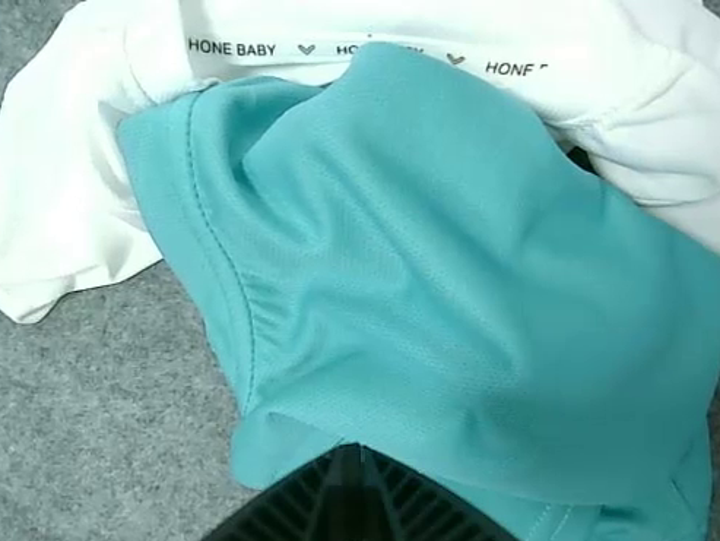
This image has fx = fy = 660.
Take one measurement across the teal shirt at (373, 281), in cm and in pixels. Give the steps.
Actual size ≈ 18.1 cm
Endpoints: (142, 211), (715, 386)
Apparent size = √((715 - 142)² + (386 - 211)²) = 599 px
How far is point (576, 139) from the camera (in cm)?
19.5
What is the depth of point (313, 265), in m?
0.187
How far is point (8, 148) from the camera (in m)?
0.234
